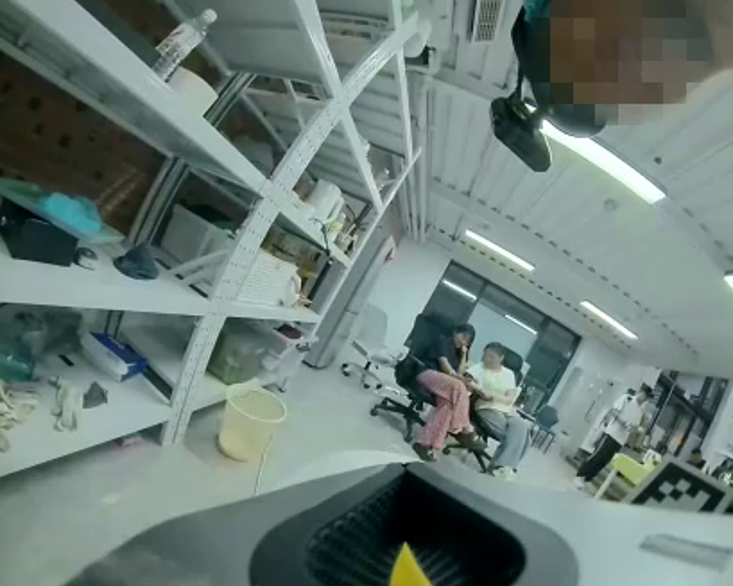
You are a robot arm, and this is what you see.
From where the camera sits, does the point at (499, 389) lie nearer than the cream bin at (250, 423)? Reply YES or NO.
NO
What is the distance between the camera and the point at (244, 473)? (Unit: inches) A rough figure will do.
About 36 in from the camera.
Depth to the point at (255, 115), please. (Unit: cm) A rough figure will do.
About 124 cm.
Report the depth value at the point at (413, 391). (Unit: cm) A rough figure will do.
Estimated at 210 cm.
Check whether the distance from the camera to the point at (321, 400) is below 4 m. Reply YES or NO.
YES
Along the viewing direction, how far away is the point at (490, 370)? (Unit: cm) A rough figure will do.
The depth is 220 cm.
